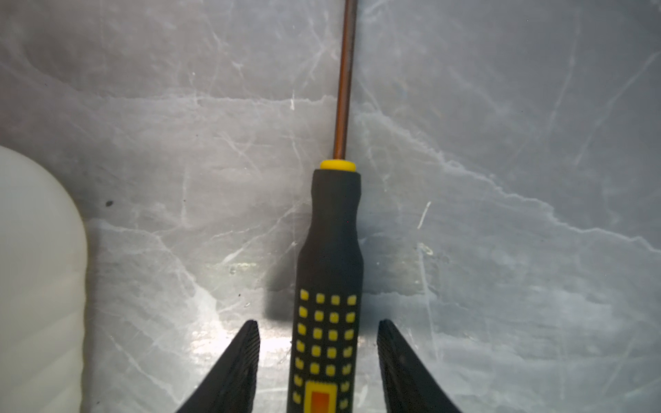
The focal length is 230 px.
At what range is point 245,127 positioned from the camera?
0.326 feet

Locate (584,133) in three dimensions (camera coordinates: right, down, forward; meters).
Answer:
(0.105, -0.025, 0.093)

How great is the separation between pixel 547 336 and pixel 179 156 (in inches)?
7.01

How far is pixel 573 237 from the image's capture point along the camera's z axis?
3.84 inches

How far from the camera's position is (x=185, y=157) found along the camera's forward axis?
4.00 inches

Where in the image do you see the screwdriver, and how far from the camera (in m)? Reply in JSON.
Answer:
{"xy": [329, 272], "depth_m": 0.080}

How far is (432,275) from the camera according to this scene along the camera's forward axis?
0.334 ft

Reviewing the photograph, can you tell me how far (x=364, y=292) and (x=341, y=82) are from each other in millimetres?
84

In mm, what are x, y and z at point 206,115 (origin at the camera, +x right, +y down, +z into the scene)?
(-51, -34, 100)

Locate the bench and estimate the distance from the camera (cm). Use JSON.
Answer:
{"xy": [501, 143], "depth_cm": 9.5}

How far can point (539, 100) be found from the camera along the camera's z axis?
93mm

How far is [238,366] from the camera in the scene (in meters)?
0.07

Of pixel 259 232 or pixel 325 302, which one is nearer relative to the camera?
pixel 325 302

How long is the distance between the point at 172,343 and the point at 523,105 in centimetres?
18.3

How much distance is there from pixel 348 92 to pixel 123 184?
0.11m

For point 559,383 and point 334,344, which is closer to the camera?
point 334,344

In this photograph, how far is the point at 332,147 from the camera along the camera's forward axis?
0.10 metres

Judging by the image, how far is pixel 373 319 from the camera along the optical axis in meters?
0.10
